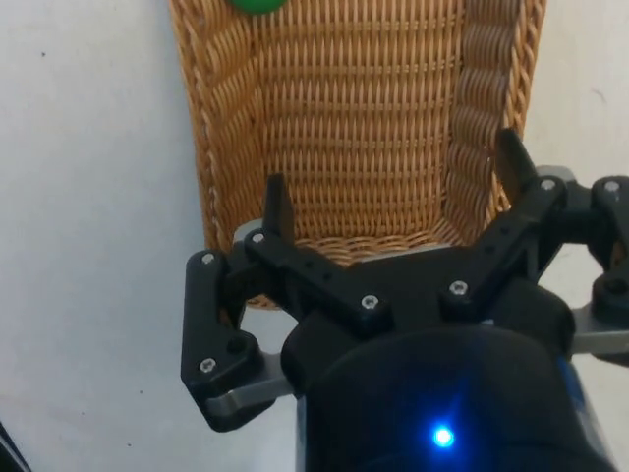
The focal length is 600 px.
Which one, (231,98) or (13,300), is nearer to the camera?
(231,98)

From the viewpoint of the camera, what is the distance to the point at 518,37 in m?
0.31

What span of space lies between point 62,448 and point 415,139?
502 millimetres

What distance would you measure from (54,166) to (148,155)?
71 mm

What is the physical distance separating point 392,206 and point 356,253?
0.04m

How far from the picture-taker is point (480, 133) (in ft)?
1.20

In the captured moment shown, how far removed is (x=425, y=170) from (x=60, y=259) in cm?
29.7

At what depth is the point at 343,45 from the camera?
362 mm

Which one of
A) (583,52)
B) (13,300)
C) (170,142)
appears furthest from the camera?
(13,300)

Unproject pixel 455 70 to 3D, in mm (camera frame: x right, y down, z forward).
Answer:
(87, -110, 374)

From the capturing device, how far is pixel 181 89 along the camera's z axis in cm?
39.7

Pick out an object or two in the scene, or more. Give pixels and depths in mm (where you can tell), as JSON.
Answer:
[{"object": "ball", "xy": [257, 5]}, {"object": "basket", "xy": [359, 119], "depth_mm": 390}]

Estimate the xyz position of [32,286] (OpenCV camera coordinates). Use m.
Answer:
(-0.237, 0.033, 0.503)

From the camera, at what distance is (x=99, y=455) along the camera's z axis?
25.37 inches

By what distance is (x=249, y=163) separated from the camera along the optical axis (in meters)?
0.40

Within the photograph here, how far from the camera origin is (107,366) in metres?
0.56

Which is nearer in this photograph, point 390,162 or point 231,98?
point 231,98

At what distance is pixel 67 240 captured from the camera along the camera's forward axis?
47.3 centimetres
